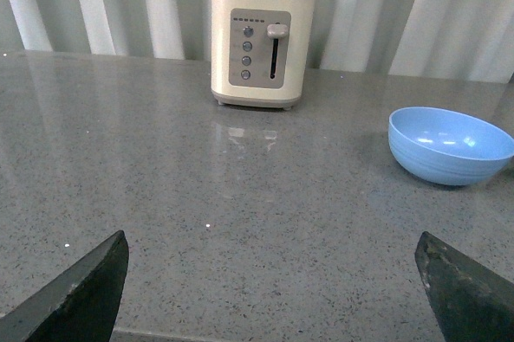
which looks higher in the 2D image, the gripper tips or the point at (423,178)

the point at (423,178)

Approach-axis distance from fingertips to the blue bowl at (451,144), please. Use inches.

12.7 inches

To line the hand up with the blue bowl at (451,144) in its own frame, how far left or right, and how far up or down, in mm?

right by 269 millimetres / down by 121 millimetres

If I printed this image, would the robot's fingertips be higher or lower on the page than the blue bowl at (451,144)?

lower

